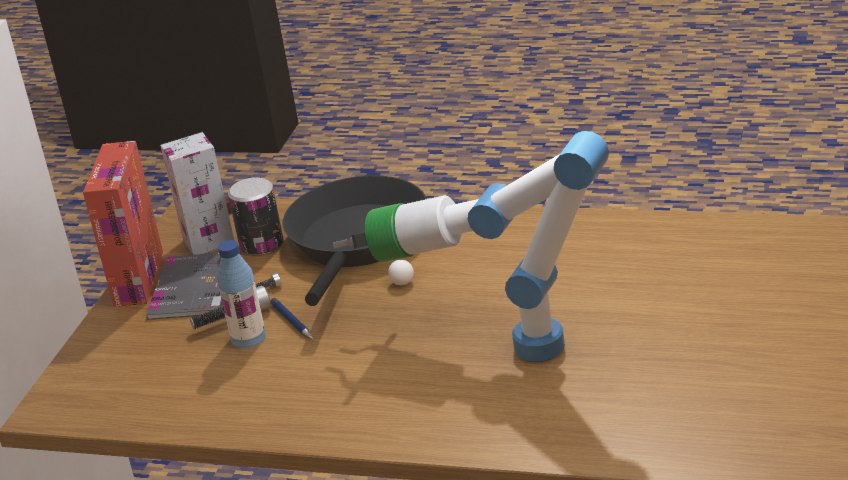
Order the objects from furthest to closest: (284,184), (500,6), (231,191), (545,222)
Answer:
(500,6), (284,184), (231,191), (545,222)

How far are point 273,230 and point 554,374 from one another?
60.6 cm

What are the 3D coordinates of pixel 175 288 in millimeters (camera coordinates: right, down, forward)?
(-397, 78, 2792)

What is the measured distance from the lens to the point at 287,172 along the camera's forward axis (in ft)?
15.918

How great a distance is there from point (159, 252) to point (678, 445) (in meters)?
1.001

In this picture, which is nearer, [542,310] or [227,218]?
[542,310]

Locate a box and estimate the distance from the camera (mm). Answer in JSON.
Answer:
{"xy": [197, 193], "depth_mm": 2837}

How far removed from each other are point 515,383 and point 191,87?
104.10 inches

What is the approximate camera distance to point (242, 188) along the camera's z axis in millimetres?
2836

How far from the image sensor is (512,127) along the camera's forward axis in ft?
16.083

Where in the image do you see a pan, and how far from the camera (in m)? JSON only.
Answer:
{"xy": [341, 220], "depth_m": 2.917}

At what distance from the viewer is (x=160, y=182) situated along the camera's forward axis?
4901 mm

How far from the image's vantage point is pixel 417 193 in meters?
2.890

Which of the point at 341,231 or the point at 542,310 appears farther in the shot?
the point at 341,231

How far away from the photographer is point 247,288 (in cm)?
259.0

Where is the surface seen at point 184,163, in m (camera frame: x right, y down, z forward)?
(-0.385, -0.123, 2.803)

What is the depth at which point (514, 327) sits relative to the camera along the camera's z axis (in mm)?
2531

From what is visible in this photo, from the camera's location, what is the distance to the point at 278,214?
2.864 meters

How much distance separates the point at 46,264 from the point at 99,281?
4.416 ft
